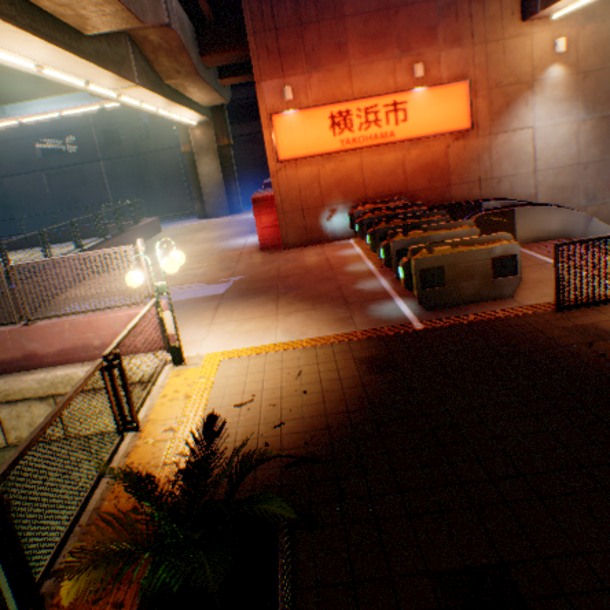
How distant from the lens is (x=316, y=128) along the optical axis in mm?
14518

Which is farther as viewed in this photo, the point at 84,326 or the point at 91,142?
the point at 91,142

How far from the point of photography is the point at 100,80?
11467mm

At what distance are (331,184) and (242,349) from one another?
9073mm

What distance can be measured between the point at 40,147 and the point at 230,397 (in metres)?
41.6

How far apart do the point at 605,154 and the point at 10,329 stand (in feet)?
61.1

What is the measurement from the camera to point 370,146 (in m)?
14.8

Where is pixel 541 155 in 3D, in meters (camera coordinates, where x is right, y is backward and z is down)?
(8.25, -15.40, -5.27)

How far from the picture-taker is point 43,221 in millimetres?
38994

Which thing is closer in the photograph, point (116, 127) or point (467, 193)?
point (467, 193)

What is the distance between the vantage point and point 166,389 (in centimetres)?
714

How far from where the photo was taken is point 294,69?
14.0 meters

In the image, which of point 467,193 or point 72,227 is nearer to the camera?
point 467,193

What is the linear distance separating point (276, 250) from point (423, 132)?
653cm

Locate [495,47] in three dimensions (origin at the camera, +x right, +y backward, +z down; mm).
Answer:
(6296, -14133, -8575)

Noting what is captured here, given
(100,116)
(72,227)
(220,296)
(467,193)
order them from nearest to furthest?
(220,296), (467,193), (72,227), (100,116)

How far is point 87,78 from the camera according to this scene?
11.1m

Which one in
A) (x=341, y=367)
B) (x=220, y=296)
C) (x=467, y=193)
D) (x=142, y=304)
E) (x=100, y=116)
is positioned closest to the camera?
(x=341, y=367)

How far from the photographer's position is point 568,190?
15.9 m

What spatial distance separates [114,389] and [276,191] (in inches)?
425

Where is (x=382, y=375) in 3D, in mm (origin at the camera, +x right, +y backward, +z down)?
(1108, -6623, 996)

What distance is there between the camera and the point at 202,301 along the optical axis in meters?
11.4

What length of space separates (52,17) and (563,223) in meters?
12.9
